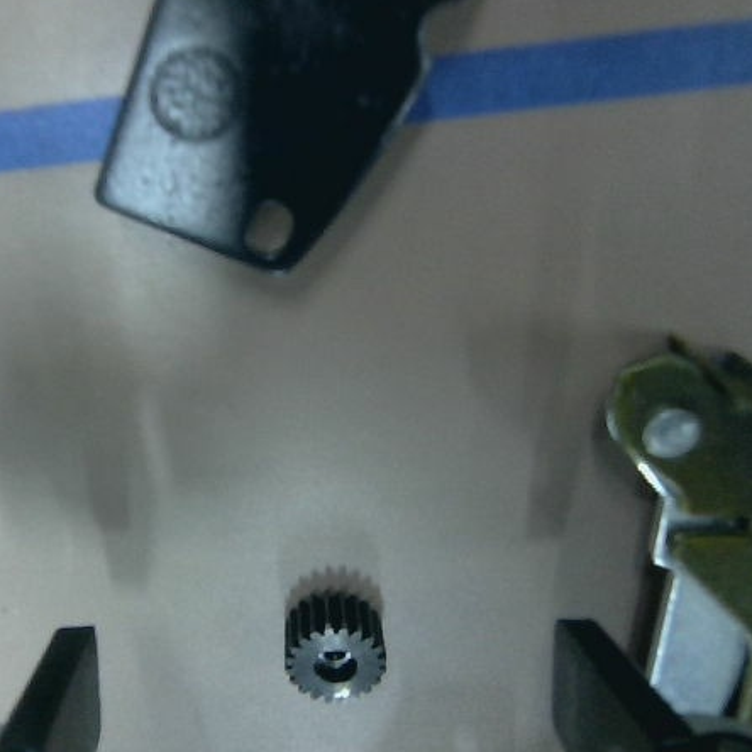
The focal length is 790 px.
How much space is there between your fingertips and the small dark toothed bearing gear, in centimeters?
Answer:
1.2 centimetres
